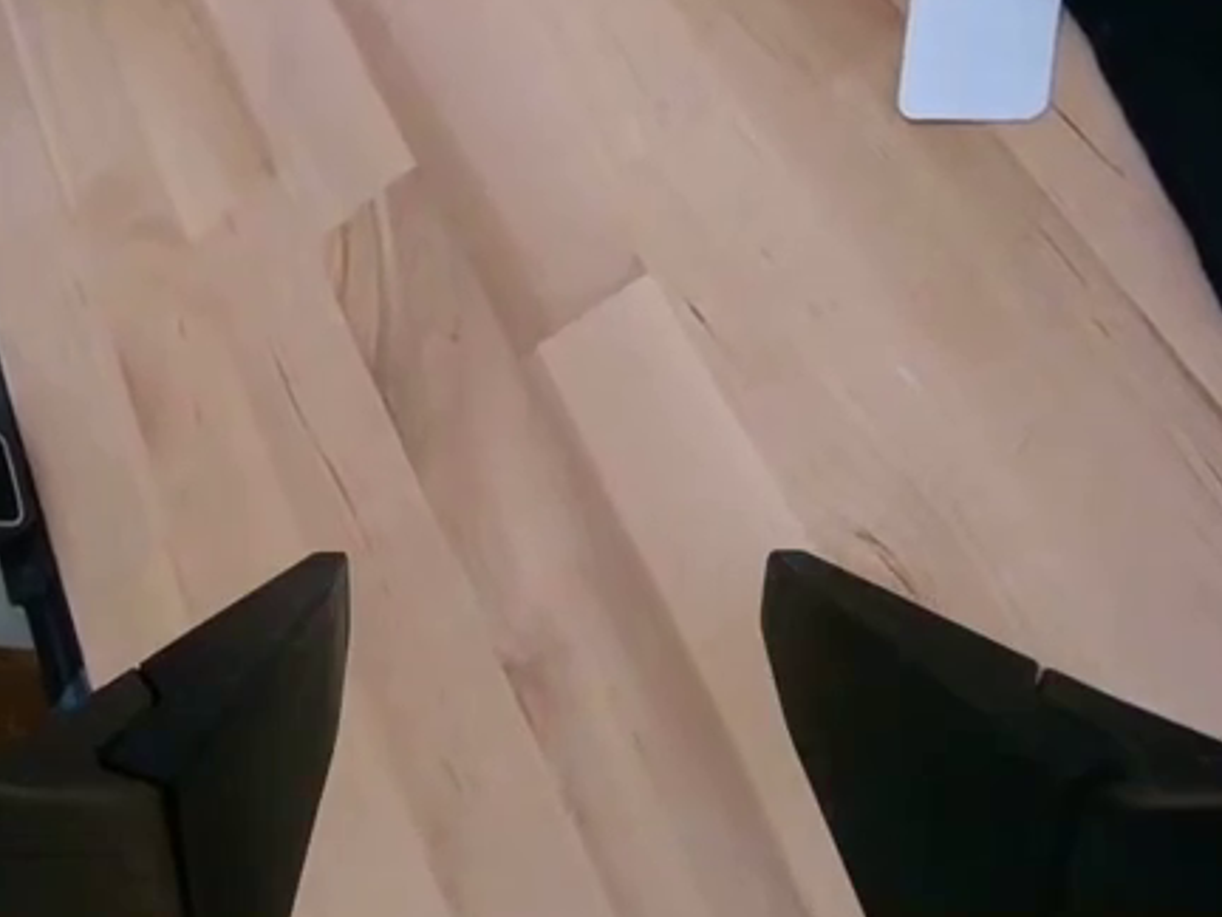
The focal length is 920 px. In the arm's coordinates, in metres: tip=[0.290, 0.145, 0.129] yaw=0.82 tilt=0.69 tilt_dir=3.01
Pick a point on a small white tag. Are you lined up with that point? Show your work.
Small white tag: at (985, 4)
Where the gripper would land if lowered vertically: (770, 601)
Offset right in the image ≈ 0.063 m
Offset up in the image ≈ 0.155 m
Image right, in the arm's axes = (cos(yaw), sin(yaw)) = (cos(0.82), sin(0.82)) = (0.682, 0.731)
Image up, in the arm's axes = (-sin(yaw), cos(yaw)) = (-0.731, 0.682)
Move = offset right · image right + offset up · image up = 0.063 · (0.682, 0.731) + 0.155 · (-0.731, 0.682) = (-0.070, 0.152) m
New position = tip + move = (0.290, 0.145) + (-0.070, 0.152) = (0.220, 0.297) m
Length of the move = √((-0.070)² + 0.152²) = 0.167 m
Lined up (within 0.02 m)? 0.167 ≥ 0.02, so no
